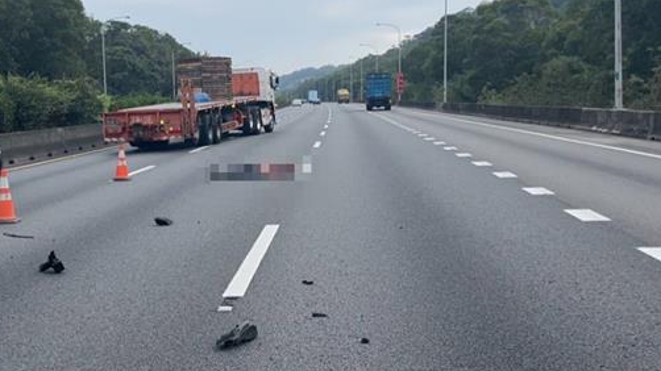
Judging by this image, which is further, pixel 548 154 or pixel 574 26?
pixel 574 26

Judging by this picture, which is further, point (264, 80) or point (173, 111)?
point (264, 80)

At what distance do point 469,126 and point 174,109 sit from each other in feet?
59.0

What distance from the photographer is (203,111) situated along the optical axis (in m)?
29.2

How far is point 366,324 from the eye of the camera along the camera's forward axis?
6.07 m

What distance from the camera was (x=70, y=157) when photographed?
26.0m

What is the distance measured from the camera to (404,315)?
20.7ft

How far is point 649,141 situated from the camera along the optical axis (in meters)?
27.8

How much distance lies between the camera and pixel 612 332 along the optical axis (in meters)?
5.85

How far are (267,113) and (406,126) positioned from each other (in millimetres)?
6659

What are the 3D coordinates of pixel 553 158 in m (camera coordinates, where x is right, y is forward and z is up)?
(4.83, 20.95, 0.61)

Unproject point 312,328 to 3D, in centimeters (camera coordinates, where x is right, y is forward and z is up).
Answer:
(-12, 599, -90)

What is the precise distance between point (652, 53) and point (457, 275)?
195ft

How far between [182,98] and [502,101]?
5637cm

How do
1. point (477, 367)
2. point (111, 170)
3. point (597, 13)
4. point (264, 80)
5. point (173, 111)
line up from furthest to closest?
1. point (597, 13)
2. point (264, 80)
3. point (173, 111)
4. point (111, 170)
5. point (477, 367)

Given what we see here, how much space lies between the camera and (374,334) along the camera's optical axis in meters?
5.81

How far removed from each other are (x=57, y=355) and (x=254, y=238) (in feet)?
14.6

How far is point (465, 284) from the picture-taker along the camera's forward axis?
724cm

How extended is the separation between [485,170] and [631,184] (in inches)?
134

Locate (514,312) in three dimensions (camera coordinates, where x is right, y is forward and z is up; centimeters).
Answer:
(119, 634, -83)

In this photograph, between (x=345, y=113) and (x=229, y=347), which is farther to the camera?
(x=345, y=113)

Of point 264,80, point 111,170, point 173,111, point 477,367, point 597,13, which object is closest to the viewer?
point 477,367

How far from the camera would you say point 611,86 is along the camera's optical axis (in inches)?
2401
